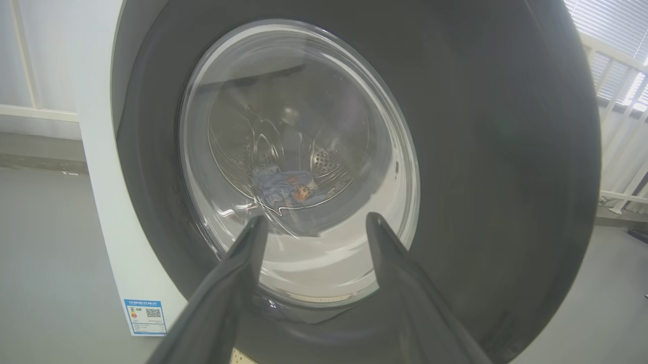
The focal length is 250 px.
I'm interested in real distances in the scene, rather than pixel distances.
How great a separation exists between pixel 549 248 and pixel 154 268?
21.35 inches

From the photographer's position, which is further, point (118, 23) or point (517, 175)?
point (118, 23)

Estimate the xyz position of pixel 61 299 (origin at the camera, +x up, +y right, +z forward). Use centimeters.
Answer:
(-25.4, -65.2, 56.2)

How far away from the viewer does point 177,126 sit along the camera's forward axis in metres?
0.328

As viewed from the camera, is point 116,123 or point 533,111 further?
point 116,123

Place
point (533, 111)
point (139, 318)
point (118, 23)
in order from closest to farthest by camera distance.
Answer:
point (533, 111) → point (118, 23) → point (139, 318)

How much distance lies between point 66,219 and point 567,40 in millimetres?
1260

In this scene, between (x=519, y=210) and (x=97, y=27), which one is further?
(x=97, y=27)

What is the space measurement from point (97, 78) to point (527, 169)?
0.460 m

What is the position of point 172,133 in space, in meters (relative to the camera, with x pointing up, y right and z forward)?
(0.086, -0.211, 0.330)

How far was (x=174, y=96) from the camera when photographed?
1.011ft

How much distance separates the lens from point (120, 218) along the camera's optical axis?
1.259 ft

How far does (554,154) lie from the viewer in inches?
5.28

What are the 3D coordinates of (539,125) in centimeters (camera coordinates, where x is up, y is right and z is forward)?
(4.0, 12.1, 13.5)

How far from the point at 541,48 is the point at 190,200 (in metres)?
0.415

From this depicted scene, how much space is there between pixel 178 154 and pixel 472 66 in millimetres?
360

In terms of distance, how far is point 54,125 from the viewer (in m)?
1.041

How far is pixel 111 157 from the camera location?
13.35 inches

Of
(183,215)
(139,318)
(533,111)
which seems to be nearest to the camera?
(533,111)

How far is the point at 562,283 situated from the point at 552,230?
0.110 ft

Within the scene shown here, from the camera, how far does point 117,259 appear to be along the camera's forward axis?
1.366ft

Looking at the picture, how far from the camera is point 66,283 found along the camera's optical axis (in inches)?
23.68

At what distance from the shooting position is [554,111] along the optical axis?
0.424 ft
